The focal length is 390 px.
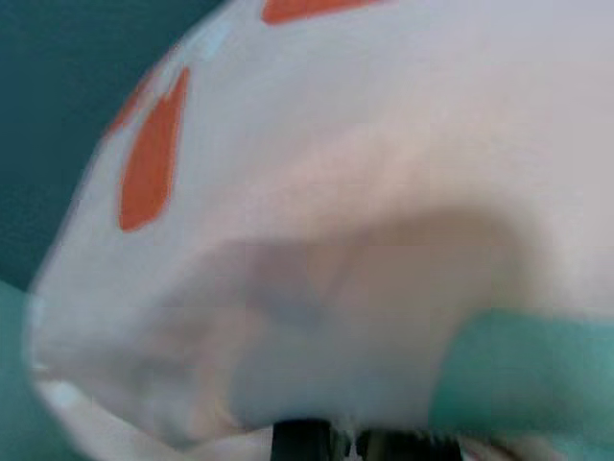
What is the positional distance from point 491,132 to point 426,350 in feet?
0.104

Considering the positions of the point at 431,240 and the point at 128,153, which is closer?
the point at 431,240

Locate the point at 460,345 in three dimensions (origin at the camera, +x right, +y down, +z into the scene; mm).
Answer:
(21, 16, 54)

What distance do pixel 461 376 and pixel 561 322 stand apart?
0.050 ft

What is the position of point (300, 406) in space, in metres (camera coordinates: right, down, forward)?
(-0.001, 0.032, 0.071)

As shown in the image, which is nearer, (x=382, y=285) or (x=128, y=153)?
(x=382, y=285)

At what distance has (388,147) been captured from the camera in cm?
5.8

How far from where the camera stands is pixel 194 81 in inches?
4.23

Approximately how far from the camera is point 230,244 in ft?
0.230

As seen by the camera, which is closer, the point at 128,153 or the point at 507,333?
the point at 507,333

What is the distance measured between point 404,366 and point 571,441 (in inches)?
0.86

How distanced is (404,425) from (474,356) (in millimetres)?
20

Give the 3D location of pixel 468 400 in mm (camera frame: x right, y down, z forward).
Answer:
(23, 24, 55)

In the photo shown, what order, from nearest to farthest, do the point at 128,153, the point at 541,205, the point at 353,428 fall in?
the point at 541,205 → the point at 353,428 → the point at 128,153

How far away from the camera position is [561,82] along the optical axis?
52 mm

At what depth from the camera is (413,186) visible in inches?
2.18

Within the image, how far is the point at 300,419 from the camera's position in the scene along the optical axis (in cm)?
7.1

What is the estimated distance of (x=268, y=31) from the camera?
0.309 feet

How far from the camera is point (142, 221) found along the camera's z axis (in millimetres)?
98

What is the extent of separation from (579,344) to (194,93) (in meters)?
0.098

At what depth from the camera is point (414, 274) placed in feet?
0.183

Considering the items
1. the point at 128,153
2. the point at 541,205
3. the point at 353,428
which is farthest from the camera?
the point at 128,153
